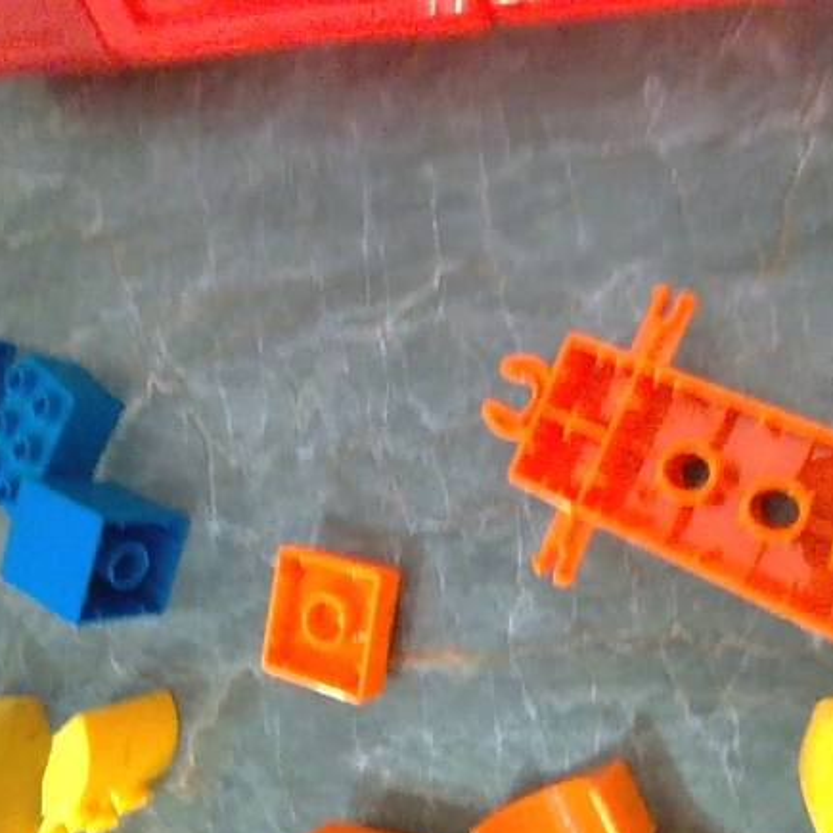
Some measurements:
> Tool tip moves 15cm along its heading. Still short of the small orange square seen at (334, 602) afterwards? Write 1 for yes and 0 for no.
0
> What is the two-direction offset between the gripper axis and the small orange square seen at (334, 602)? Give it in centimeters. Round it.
Move 2cm to the left and 4cm down.
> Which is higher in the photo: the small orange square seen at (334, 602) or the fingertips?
The small orange square seen at (334, 602) is higher in the photo.
